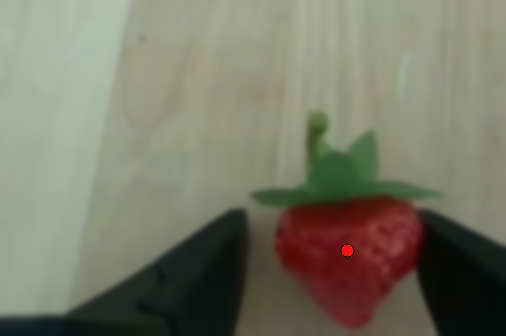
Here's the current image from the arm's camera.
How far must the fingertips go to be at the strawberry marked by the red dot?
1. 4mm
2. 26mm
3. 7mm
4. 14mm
2
